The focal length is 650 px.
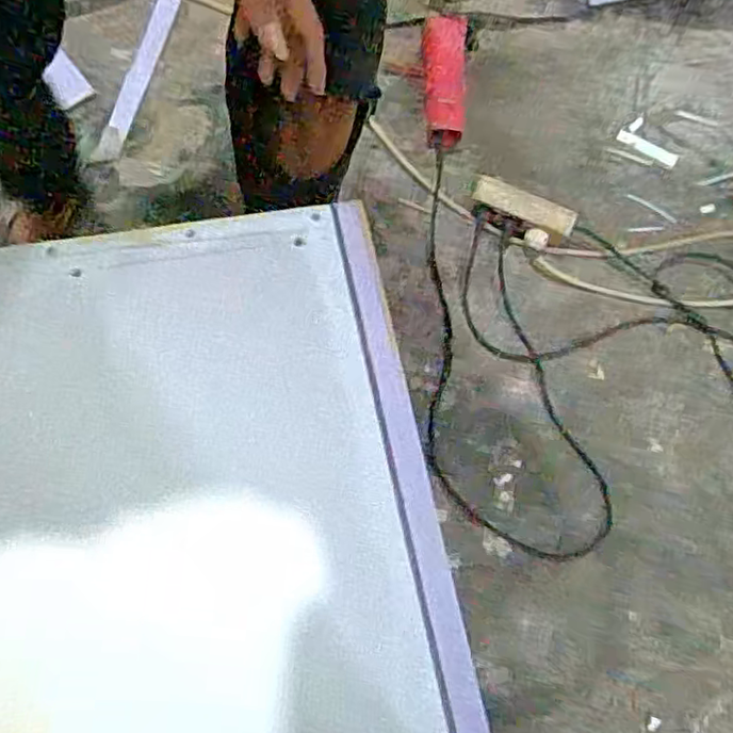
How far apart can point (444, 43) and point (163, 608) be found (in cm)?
105.4

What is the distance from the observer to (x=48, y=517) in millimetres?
375

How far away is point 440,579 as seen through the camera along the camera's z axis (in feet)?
1.235

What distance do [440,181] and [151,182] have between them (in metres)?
0.449

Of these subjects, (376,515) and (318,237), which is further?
(318,237)

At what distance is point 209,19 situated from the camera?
1.118 m

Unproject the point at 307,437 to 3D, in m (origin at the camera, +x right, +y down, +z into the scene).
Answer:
(-0.039, 0.048, 0.413)

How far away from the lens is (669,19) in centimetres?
130.9

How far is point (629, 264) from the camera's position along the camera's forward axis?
3.617ft

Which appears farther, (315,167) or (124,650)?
(315,167)

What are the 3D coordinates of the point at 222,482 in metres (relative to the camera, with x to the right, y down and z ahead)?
(-0.094, 0.077, 0.407)

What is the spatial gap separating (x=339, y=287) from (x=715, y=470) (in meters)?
0.782

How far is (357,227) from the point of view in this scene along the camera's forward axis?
448mm

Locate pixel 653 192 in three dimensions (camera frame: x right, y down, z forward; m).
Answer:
(0.481, -0.283, 1.180)

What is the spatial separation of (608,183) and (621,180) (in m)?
0.025

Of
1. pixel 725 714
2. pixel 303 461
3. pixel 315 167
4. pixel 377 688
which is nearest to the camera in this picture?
pixel 377 688

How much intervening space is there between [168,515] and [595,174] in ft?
3.398

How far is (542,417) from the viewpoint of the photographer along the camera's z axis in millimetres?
966

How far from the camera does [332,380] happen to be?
0.420m

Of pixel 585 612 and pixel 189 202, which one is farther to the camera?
pixel 189 202

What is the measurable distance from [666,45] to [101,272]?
1230 millimetres

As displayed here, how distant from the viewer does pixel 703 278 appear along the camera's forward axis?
111.4 centimetres

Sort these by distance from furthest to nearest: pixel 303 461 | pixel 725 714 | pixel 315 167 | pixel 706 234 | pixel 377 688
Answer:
pixel 706 234, pixel 725 714, pixel 315 167, pixel 303 461, pixel 377 688
